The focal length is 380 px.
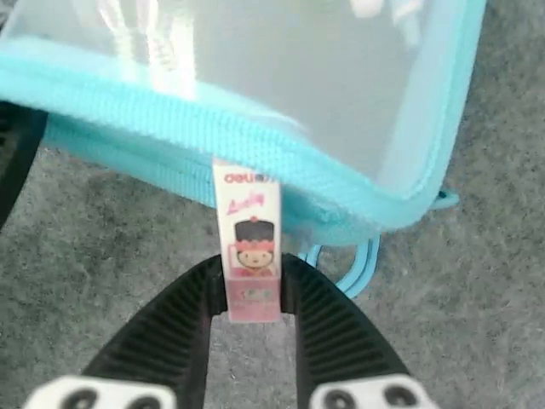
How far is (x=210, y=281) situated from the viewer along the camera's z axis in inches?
4.32

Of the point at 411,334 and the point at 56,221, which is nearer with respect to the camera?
the point at 56,221

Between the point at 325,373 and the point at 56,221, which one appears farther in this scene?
the point at 56,221

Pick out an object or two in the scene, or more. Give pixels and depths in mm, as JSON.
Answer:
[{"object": "small pink eraser box", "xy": [248, 214], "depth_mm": 98}]

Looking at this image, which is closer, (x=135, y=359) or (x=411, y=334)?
(x=135, y=359)

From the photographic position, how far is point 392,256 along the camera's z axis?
230 millimetres

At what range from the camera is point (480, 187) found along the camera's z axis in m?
0.222

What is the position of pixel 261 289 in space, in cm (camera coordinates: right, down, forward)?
(-0.6, 2.5, 11.3)

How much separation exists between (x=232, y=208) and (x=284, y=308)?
4.0cm

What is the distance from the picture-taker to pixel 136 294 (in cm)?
23.0

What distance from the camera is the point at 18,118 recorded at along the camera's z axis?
0.100 meters

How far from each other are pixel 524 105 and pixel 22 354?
1.085 feet

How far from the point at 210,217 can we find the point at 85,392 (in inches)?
5.93

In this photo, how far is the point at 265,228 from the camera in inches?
3.94

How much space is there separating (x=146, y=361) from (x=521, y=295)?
241 mm

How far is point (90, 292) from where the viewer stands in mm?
228

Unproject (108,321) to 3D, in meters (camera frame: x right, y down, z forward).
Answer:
(-0.105, 0.071, 0.234)

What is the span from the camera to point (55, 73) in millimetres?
86
